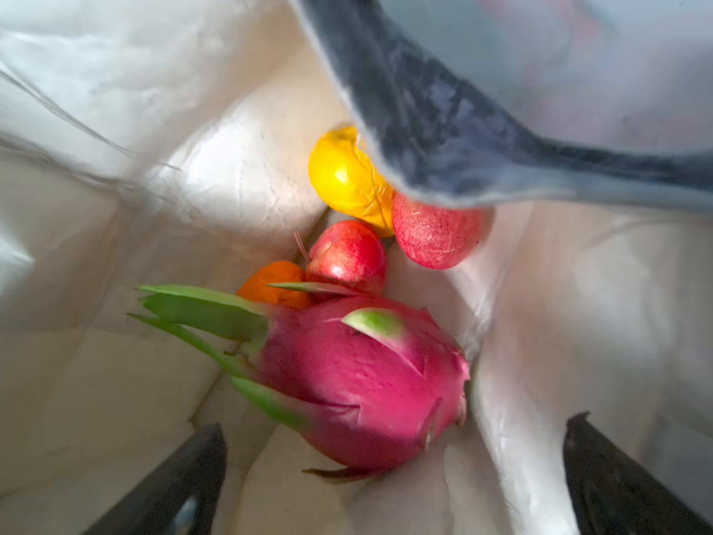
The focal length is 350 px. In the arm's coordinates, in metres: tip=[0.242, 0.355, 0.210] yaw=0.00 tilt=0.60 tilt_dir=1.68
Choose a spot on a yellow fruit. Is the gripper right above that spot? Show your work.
Yellow fruit: at (345, 180)
Where the gripper would land: (392, 376)
Offset right in the picture ≈ -0.032 m
Offset up in the picture ≈ 0.101 m
Picture right, in the arm's axes = (cos(yaw), sin(yaw)) = (cos(0.00), sin(0.00)) = (1.000, 0.000)
Picture up, in the arm's axes = (-sin(yaw), cos(yaw)) = (0.000, 1.000)
Move = offset right · picture right + offset up · picture up = -0.032 · (1.000, 0.000) + 0.101 · (0.000, 1.000) = (-0.032, 0.101) m
New position = tip + move = (0.242, 0.355) + (-0.032, 0.101) = (0.210, 0.456) m
Distance to move = √((-0.032)² + 0.101²) = 0.106 m
Lined up (within 0.02 m)? 0.106 ≥ 0.02, so no
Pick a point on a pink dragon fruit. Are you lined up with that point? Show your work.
Pink dragon fruit: at (355, 388)
Where the gripper would land: (392, 376)
Offset right in the picture ≈ -0.017 m
Offset up in the picture ≈ -0.004 m
Picture right, in the arm's axes = (cos(yaw), sin(yaw)) = (cos(0.00), sin(0.00)) = (1.000, 0.000)
Picture up, in the arm's axes = (-sin(yaw), cos(yaw)) = (0.000, 1.000)
Move = offset right · picture right + offset up · picture up = -0.017 · (1.000, 0.000) + (-0.004) · (0.000, 1.000) = (-0.017, -0.004) m
New position = tip + move = (0.242, 0.355) + (-0.017, -0.004) = (0.225, 0.351) m
Distance to move = √((-0.017)² + (-0.004)²) = 0.017 m
Lined up (within 0.02 m)? 0.017 < 0.02, so yes
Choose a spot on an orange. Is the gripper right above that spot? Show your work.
Orange: at (271, 275)
Where the gripper would land: (392, 376)
Offset right in the picture ≈ -0.081 m
Offset up in the picture ≈ 0.046 m
Picture right, in the arm's axes = (cos(yaw), sin(yaw)) = (cos(0.00), sin(0.00)) = (1.000, 0.000)
Picture up, in the arm's axes = (-sin(yaw), cos(yaw)) = (0.000, 1.000)
Move = offset right · picture right + offset up · picture up = -0.081 · (1.000, 0.000) + 0.046 · (0.000, 1.000) = (-0.081, 0.046) m
New position = tip + move = (0.242, 0.355) + (-0.081, 0.046) = (0.161, 0.401) m
Distance to move = √((-0.081)² + 0.046²) = 0.093 m
Lined up (within 0.02 m)? 0.093 ≥ 0.02, so no
